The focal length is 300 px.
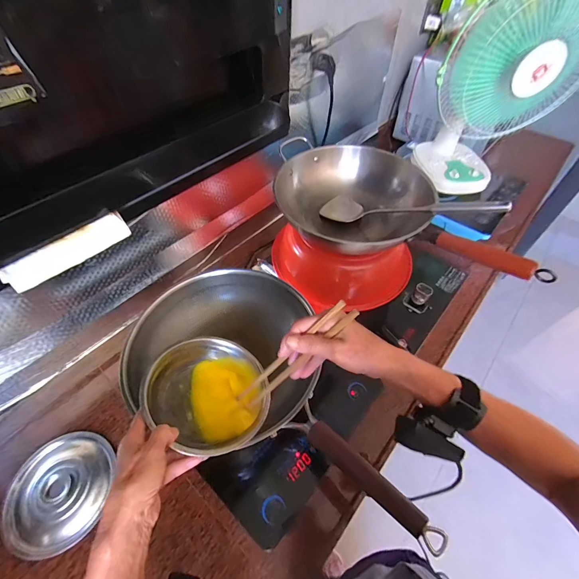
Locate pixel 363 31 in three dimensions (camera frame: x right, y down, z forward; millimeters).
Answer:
(244, -848, 989)

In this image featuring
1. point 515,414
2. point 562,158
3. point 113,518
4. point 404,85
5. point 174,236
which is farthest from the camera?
point 562,158

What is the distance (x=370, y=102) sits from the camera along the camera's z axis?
1.132 m

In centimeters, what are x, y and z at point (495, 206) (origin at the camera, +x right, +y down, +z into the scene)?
(35.3, -14.2, 51.5)

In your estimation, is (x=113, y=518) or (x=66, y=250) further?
(x=66, y=250)

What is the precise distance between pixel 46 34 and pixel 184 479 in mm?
910

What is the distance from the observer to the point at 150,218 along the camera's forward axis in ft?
2.661

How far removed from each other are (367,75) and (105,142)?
2.943 feet

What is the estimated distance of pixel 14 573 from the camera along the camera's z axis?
1.430 ft

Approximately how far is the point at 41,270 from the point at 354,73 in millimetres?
1171

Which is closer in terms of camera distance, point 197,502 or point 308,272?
point 197,502

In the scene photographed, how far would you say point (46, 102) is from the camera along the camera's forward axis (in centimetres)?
65.6

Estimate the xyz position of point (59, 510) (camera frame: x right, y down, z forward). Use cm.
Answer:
(-36.5, 34.9, 47.7)

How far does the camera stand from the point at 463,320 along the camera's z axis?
2.329 ft

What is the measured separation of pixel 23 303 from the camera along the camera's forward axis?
714mm

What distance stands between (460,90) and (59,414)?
1073 mm

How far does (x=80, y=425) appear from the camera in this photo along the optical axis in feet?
1.812

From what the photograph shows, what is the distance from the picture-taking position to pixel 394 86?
1073 mm

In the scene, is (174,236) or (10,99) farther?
(174,236)

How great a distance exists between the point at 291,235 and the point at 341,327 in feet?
1.446

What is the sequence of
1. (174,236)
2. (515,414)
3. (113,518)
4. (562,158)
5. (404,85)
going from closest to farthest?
(113,518)
(515,414)
(174,236)
(404,85)
(562,158)

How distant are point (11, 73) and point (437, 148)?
1010 millimetres

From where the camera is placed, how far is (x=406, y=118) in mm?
1126
